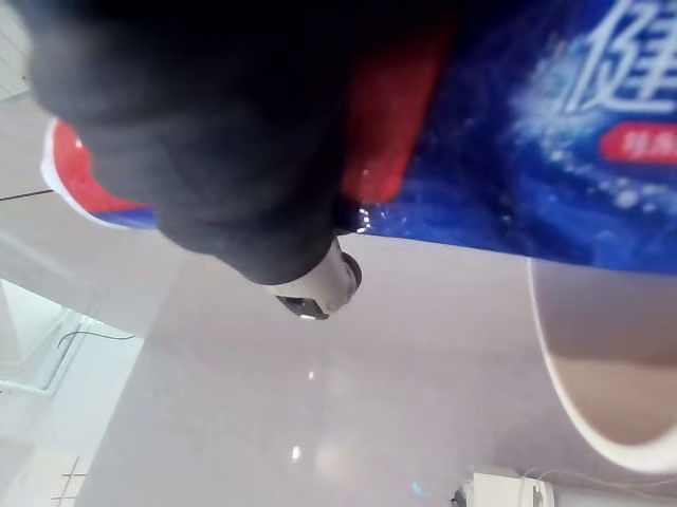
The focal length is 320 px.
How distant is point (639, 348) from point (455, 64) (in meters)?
0.141

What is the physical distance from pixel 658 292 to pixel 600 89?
110mm

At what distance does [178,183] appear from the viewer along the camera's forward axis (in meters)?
0.061

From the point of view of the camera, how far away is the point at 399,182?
0.264 feet

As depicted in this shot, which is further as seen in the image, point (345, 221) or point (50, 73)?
point (345, 221)

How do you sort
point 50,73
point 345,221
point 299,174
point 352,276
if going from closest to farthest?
point 50,73, point 299,174, point 345,221, point 352,276

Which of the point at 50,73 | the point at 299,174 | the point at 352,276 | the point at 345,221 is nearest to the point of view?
the point at 50,73

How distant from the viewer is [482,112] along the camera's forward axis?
6.6cm

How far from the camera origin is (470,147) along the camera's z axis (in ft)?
0.230

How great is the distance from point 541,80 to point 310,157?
1.86 inches

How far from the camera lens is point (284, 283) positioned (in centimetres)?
9.6

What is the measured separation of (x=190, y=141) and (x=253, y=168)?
0.45 inches

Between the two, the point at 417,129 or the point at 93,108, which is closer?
the point at 93,108

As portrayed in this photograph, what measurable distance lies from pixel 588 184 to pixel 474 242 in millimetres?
28

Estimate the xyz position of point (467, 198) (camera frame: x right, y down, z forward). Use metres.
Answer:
(0.033, -0.016, 0.078)

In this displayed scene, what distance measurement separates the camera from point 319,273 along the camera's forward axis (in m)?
0.098

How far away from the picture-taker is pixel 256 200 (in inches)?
2.60

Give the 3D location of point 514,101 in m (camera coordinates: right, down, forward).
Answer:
(0.037, -0.033, 0.065)

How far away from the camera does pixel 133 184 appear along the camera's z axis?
0.213 feet

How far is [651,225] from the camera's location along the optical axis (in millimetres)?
63

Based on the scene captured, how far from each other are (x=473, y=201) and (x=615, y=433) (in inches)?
4.20

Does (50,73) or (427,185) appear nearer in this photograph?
(50,73)

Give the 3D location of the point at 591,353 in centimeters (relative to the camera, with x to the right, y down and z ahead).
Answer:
(12.0, 4.1, 14.7)
